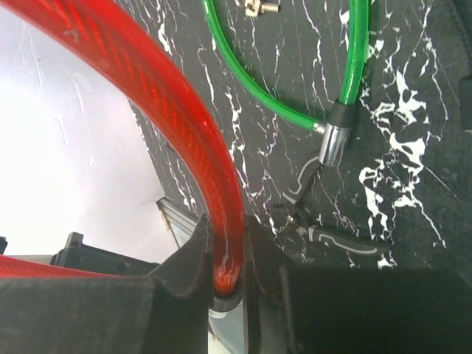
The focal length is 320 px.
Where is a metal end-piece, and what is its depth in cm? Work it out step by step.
Pixel: (336, 134)
Opposite edges: (329, 166), (338, 126)
Size in pixels = sqrt((338 - 329)^2 + (166 - 126)^2) = 41 px
Actual size: about 3.7 cm
Distance = focal length * actual size / size in pixels = 320 * 3.7 / 41 = 28.9 cm
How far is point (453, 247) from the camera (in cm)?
25.7
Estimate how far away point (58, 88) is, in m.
0.670
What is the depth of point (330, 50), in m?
0.262
